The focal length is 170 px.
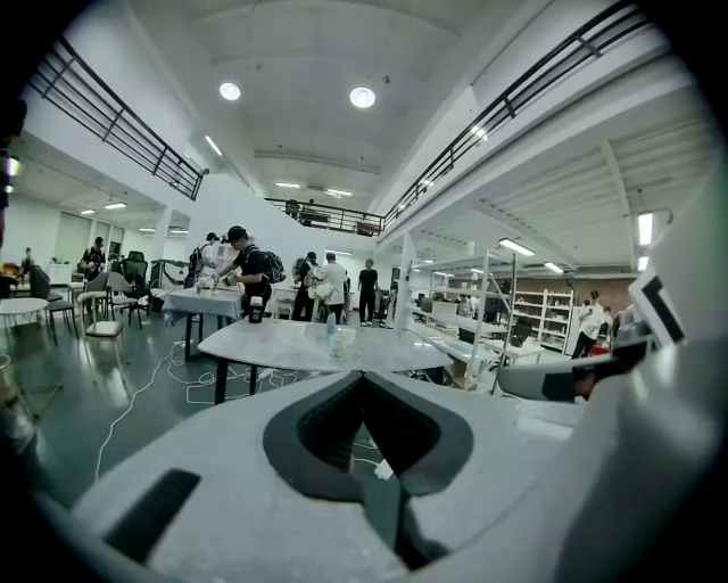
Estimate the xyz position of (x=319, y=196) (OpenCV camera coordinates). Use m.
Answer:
(-1.691, -3.356, 5.838)

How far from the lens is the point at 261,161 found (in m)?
5.04

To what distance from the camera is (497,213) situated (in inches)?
93.85

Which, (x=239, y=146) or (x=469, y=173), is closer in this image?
(x=469, y=173)

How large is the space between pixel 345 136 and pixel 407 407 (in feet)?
19.75

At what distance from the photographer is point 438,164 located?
301.7 centimetres

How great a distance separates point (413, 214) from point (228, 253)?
14.269ft

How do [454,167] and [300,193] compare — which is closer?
[454,167]

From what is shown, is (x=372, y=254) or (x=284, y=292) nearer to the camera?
(x=284, y=292)

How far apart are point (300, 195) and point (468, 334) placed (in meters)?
6.64

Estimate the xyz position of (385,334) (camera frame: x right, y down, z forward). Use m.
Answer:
(0.140, 0.327, 1.154)

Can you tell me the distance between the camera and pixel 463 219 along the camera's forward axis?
2958 millimetres

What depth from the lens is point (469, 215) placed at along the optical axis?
275.8cm

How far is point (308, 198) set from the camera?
5.78 m

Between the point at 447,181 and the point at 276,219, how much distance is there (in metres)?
3.82

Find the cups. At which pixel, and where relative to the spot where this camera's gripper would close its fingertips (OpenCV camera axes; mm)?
(337, 342), offset (-119, 170, 561)

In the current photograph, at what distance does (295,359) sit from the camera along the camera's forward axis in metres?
0.61

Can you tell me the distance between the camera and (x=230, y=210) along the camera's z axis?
3370 millimetres
